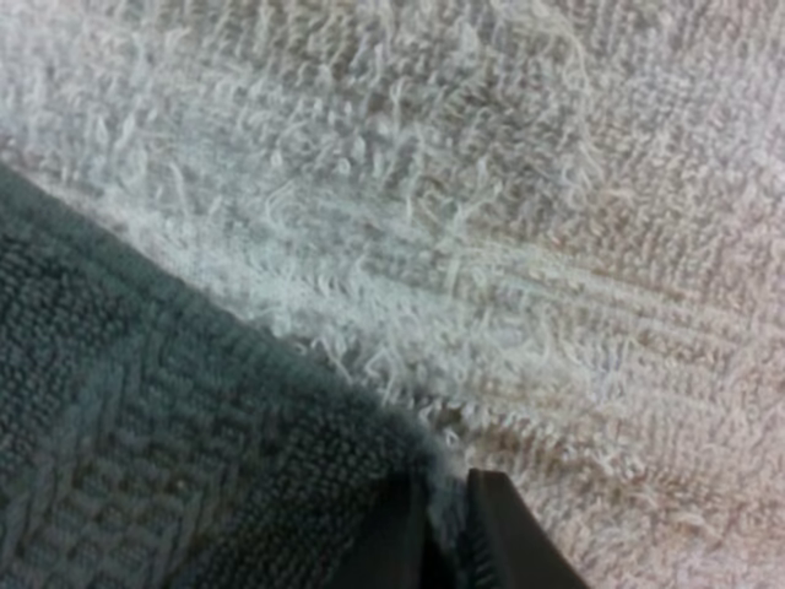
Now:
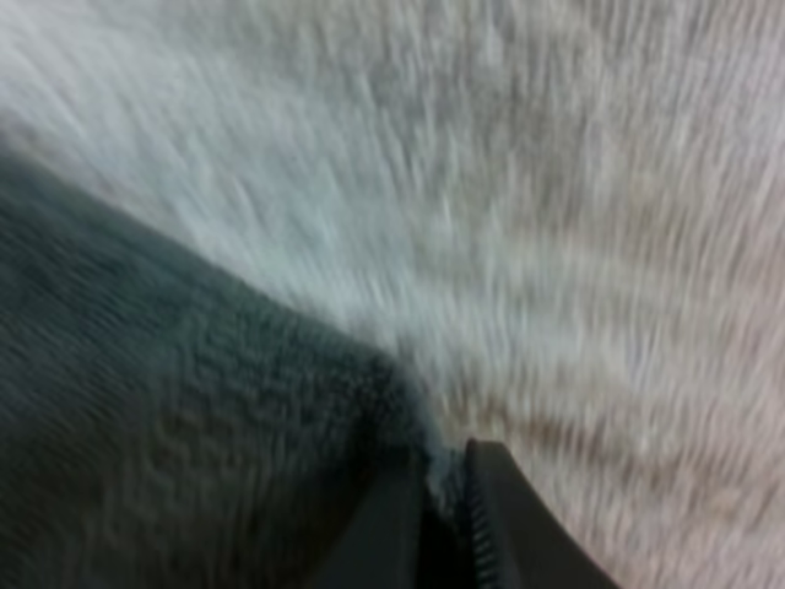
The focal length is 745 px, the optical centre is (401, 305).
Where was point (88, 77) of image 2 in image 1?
out of view
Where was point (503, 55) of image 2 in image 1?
out of view
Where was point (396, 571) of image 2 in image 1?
on the gripper
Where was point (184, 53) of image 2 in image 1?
out of view
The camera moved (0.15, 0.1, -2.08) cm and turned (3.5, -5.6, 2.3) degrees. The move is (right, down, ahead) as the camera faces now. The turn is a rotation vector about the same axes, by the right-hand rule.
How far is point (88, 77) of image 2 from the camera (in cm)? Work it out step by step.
Match in image 1: out of view, so can't triangulate
Depth ≈ 11.9 cm
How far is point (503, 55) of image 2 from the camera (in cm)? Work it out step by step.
Match in image 1: out of view, so can't triangulate
Depth ≈ 12.6 cm
